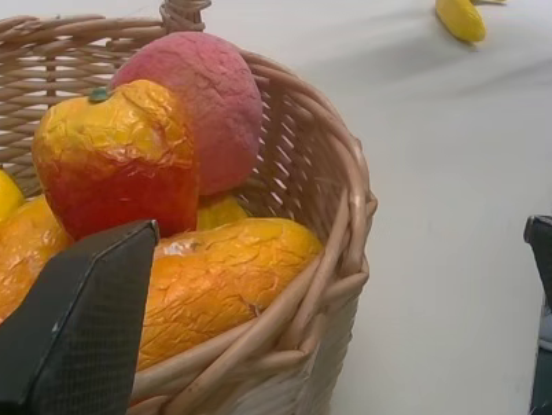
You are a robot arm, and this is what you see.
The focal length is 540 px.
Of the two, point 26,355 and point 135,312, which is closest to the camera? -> point 26,355
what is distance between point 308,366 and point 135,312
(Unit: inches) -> 2.0 inches
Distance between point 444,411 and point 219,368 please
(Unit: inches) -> 6.0 inches
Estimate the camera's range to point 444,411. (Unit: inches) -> 8.8 inches
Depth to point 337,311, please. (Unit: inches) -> 5.6 inches
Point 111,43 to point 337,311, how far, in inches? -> 6.9 inches
